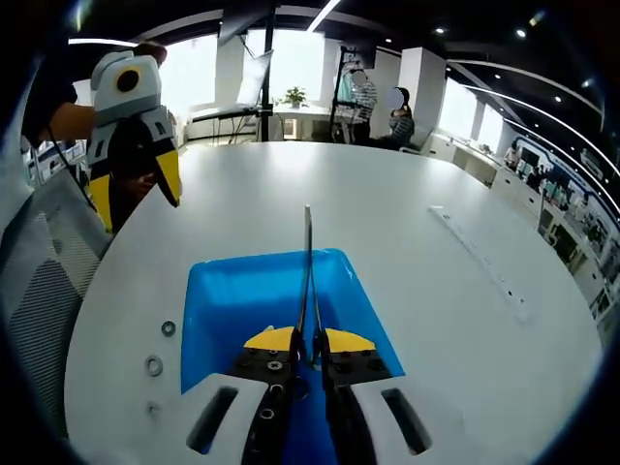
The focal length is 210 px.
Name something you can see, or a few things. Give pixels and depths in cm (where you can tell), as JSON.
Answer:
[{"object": "table washers", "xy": [153, 364]}, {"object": "container", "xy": [233, 301], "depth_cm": 16.1}, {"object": "tweezers", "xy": [308, 256]}]

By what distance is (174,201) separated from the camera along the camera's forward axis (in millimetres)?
121

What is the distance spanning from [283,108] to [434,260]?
2.810 m

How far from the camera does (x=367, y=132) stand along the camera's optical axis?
2.303 m

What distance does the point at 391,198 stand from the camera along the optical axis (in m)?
0.376

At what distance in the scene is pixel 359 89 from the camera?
1.514m

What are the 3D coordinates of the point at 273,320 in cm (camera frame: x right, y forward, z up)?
(-3.3, 16.2, -7.1)

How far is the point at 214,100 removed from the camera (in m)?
2.943

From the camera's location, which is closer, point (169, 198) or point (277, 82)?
point (169, 198)

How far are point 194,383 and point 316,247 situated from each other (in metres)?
0.193

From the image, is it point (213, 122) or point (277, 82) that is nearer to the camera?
point (277, 82)

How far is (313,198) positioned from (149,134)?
0.265m

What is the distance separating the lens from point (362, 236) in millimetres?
270

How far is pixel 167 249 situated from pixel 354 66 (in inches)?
77.21

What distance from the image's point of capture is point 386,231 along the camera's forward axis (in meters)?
0.286

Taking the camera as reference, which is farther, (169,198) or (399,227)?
(399,227)

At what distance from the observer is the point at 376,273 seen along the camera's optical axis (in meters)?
0.219

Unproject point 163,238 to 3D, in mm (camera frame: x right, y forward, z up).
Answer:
(-203, 226, -2)
